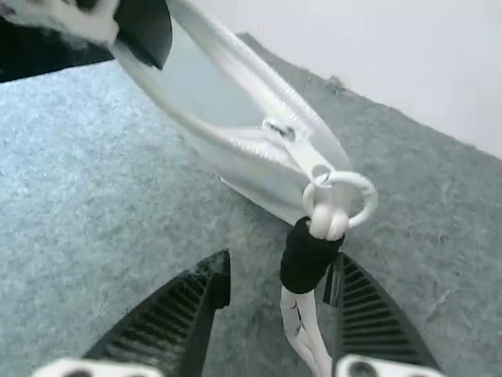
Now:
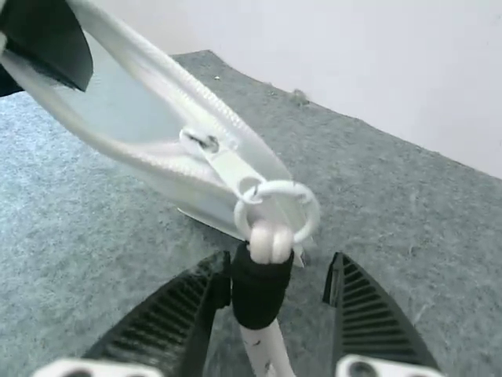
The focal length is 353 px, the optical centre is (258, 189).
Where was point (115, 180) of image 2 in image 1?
[161, 157]
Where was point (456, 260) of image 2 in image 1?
[483, 250]
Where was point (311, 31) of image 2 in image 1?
[352, 18]
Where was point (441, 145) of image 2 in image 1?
[476, 138]
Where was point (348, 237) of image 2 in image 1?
[378, 222]
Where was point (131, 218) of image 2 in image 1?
[176, 193]
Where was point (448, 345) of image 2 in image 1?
[469, 326]
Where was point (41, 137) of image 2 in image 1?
[91, 112]
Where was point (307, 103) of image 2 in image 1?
[343, 90]
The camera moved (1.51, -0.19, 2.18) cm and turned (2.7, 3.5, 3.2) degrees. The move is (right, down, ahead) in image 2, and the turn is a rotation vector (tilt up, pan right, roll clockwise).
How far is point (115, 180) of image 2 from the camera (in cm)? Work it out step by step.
Same point in image 1: (161, 157)
Lens distortion: small
Without the rotation = (161, 157) rotated by (-2.7, -3.5, -3.2) degrees = (136, 179)
Parallax in x = 136 - 115 = 21 px
Pixels from centre = 136 - 258 = -122 px
Depth = (focal length * move right - pixels from centre * move ahead) / parallax = (353 * 1.51 - (-122) * 2.18) / 21 = (533.03 - (-265.96)) / 21 = 798.99 / 21 = 38.0 cm
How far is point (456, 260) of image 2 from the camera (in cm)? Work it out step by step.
Same point in image 1: (483, 250)
Lens distortion: small
Without the rotation = (483, 250) rotated by (-2.7, -3.5, -3.2) degrees = (459, 253)
Parallax in y = 253 - 260 = -7 px, too small to triangulate
Estimated depth: about 31.5 cm
